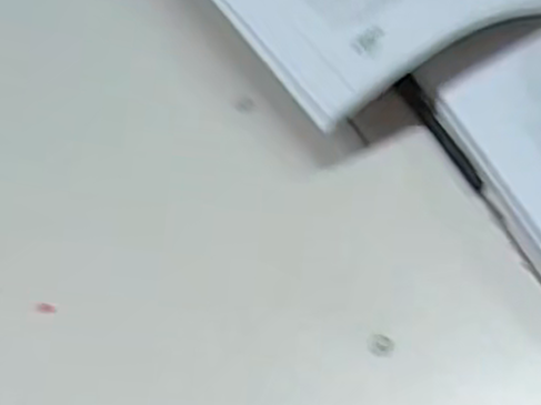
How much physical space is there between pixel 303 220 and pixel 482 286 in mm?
128

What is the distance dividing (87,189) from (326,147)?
0.542 ft

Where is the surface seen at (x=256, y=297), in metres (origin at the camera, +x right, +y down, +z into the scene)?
(-0.008, 0.060, 0.566)

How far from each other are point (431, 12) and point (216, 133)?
17.3 cm

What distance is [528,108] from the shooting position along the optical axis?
0.594 metres

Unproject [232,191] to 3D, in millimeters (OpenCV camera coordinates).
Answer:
(-24, -7, 616)

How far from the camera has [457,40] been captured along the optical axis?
0.608m

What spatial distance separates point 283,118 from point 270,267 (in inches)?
4.73

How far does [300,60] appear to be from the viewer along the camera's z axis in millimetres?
615

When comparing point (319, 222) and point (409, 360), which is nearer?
point (409, 360)

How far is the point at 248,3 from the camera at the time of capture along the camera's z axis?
651 mm

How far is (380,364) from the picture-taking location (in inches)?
20.60

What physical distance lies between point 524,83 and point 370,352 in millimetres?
223

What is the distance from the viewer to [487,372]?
502 millimetres

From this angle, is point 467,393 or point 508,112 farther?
point 508,112

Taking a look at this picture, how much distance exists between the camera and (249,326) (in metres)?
0.557

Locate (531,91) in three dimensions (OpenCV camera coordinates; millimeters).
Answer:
(181, -78, 598)

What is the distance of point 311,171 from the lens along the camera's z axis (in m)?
0.612

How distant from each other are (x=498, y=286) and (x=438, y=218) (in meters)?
0.065

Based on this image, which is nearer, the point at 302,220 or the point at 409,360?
the point at 409,360

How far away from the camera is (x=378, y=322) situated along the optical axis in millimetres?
538
